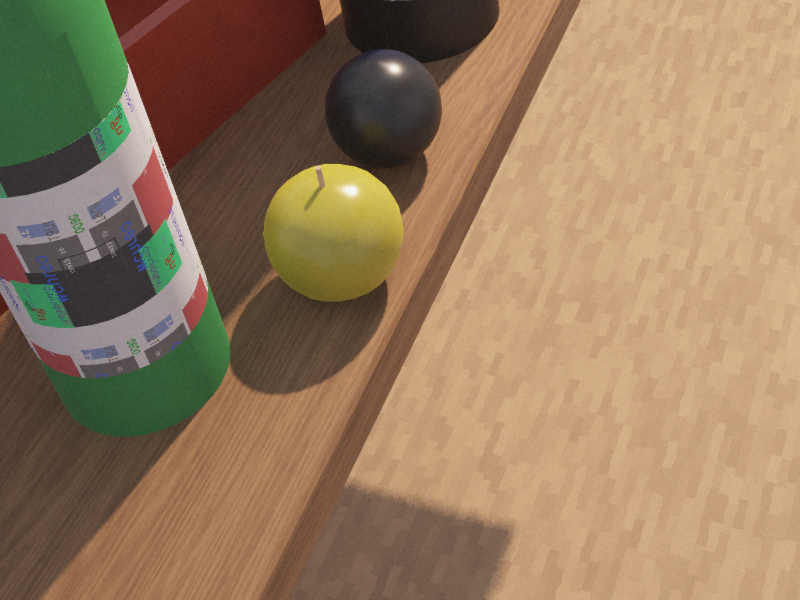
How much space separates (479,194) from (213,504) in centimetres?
21.7

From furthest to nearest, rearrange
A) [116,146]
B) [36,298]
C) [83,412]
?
[83,412]
[36,298]
[116,146]

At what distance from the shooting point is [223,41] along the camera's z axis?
0.600 meters

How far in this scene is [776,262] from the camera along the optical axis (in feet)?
4.624

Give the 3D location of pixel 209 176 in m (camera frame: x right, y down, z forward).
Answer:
(-0.096, -0.063, 0.596)

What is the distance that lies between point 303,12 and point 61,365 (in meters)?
0.269

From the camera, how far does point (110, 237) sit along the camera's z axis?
0.415m

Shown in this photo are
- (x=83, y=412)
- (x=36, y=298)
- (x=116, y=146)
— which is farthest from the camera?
(x=83, y=412)

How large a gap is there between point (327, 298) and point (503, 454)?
0.801 meters

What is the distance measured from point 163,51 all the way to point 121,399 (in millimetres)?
187

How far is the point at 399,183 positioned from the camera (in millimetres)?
574

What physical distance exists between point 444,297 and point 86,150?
1.064 meters

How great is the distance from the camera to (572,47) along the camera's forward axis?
1.740 m

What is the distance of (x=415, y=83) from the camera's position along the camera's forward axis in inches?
21.51

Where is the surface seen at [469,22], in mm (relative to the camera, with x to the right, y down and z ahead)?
(37, -148, 628)

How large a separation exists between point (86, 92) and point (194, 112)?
0.225 m

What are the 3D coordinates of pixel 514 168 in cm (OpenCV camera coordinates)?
(15.4, -17.6, 158.0)

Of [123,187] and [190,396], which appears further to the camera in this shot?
[190,396]

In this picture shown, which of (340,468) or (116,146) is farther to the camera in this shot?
(340,468)

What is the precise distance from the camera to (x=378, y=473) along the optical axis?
50.44 inches

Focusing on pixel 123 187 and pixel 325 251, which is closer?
pixel 123 187

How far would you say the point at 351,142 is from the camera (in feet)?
1.814

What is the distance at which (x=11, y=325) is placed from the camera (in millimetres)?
544
